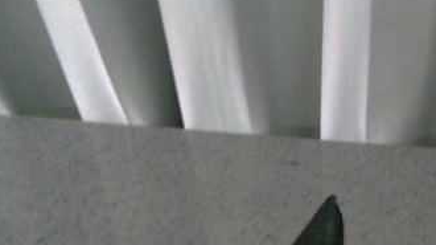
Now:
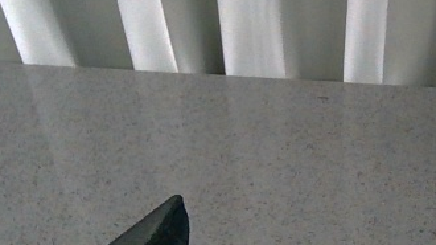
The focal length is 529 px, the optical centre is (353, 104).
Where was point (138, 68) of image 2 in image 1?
[83, 118]
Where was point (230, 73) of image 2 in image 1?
[189, 126]
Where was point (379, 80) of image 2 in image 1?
[362, 137]
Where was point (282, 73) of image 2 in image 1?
[247, 128]
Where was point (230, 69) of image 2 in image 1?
[188, 121]
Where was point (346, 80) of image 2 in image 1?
[324, 136]
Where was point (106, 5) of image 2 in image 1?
[41, 47]
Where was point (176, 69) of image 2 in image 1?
[125, 121]
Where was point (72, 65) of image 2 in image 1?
[6, 114]
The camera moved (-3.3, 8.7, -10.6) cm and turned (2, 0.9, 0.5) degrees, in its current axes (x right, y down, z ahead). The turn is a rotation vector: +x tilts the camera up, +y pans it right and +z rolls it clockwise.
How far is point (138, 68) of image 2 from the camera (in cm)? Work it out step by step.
In image 1: (83, 118)
Lens distortion: small
With the camera's turn undone = (83, 118) rotated by (-2, -0.9, -0.5) degrees = (72, 139)
Parallax in y = 139 - 68 = 71 px
Pixels from centre = 139 - 104 = 35 px
Depth = (focal length * move down - pixels from centre * move ahead) / parallax = (529 * 8.7 - 35 * (-10.6)) / 71 = (4602.3 - (-371)) / 71 = 4973.3 / 71 = 70.0 cm
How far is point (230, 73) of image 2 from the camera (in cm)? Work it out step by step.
In image 1: (189, 126)
Lens distortion: small
With the camera's turn undone = (189, 126) rotated by (-2, -0.9, -0.5) degrees = (180, 146)
Parallax in y = 146 - 73 = 73 px
Pixels from centre = 146 - 104 = 42 px
Depth = (focal length * move down - pixels from centre * move ahead) / parallax = (529 * 8.7 - 42 * (-10.6)) / 73 = (4602.3 - (-445.2)) / 73 = 5047.5 / 73 = 69.1 cm
